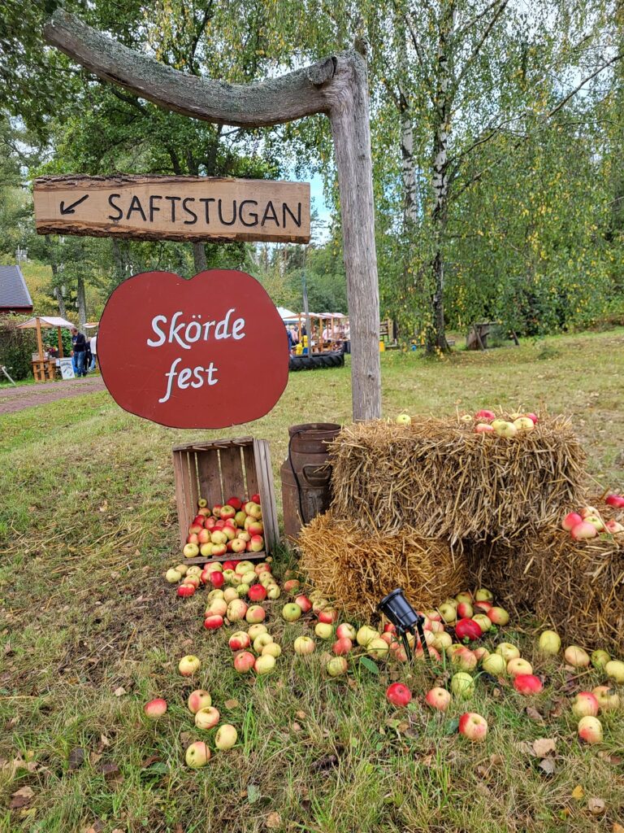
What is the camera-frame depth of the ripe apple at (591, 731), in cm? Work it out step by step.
Edges: (590, 715), (590, 744)
Physical span across the line of sight ≈ 8.7 cm
Span in the image = 744 - 715 = 29 px
Focal length ≈ 620 px
Distance from the camera = focal length · physical span / span in the image = 620 · 8.7 / 29 = 186.0 cm
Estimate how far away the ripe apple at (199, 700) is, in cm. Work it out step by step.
Edges: (196, 690), (196, 714)
Physical span across the line of sight ≈ 8.3 cm
Span in the image = 714 - 690 = 24 px
Distance from the camera = focal length · physical span / span in the image = 620 · 8.3 / 24 = 214.4 cm
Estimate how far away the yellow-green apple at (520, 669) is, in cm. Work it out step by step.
Edges: (506, 668), (533, 668)
Physical span across the line of sight ≈ 8.5 cm
Span in the image = 533 - 506 = 27 px
Distance from the camera = focal length · physical span / span in the image = 620 · 8.5 / 27 = 195.2 cm
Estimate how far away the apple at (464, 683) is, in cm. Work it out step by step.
Edges: (462, 671), (462, 698)
Physical span across the line of sight ≈ 8.5 cm
Span in the image = 698 - 671 = 27 px
Distance from the camera = focal length · physical span / span in the image = 620 · 8.5 / 27 = 195.2 cm
